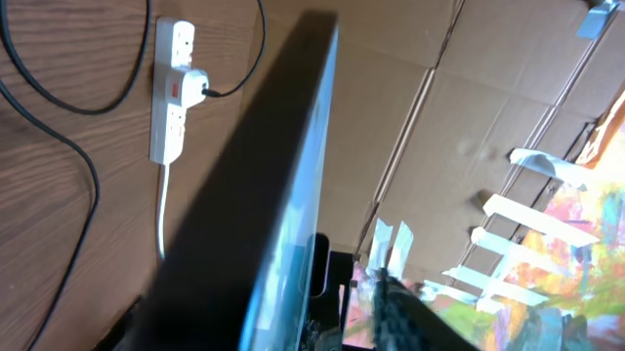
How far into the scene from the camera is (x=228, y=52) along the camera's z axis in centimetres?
64.8

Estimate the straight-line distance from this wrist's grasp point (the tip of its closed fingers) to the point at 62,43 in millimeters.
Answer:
325

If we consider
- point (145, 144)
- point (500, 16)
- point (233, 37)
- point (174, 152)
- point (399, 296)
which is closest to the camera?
point (399, 296)

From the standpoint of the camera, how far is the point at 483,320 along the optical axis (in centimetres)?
102.1

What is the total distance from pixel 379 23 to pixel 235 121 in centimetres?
43.1

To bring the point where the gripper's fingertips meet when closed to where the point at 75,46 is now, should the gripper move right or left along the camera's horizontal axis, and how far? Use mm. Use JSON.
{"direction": "left", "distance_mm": 219}

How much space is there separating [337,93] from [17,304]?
27.37 inches

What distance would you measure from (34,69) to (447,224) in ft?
3.016

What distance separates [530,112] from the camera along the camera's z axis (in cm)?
76.5

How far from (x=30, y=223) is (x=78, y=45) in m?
0.177

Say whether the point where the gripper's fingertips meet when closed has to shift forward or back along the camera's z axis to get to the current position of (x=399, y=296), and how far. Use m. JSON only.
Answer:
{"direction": "back", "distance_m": 0.019}

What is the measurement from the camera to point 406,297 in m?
0.076

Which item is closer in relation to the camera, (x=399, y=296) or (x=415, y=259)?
(x=399, y=296)

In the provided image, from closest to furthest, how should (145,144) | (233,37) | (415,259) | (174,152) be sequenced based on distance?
(145,144) < (174,152) < (233,37) < (415,259)

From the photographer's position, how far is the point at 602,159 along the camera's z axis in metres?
0.783

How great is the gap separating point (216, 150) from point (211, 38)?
0.929 feet

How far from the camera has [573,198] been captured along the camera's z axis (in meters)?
0.830

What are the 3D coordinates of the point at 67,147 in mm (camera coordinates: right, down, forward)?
(-250, -29, 320)

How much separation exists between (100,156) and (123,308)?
0.315m

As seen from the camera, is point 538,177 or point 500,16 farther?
point 538,177

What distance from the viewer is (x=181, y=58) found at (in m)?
0.426

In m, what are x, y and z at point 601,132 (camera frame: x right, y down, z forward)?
(0.690, -0.106, 0.753)

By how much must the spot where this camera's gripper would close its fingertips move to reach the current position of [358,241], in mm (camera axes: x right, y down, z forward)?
(139, 164, 869)

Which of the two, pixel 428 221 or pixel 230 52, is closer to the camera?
pixel 230 52

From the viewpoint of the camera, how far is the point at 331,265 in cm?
22.2

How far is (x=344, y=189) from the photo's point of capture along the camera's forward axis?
0.905m

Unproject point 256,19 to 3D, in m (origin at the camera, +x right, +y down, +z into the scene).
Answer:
(-0.136, -0.374, 0.755)
